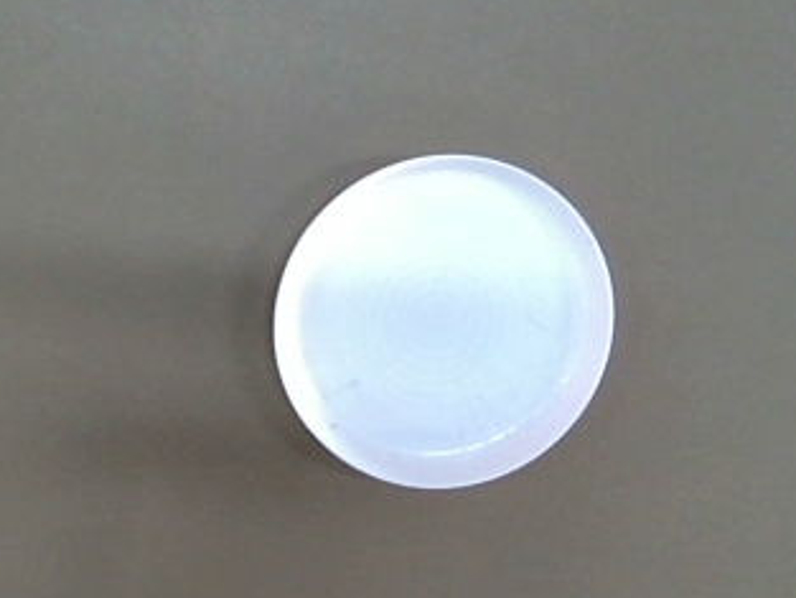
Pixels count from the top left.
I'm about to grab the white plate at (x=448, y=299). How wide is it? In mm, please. ~184 mm.
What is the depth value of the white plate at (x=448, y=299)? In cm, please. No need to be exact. ~54 cm.
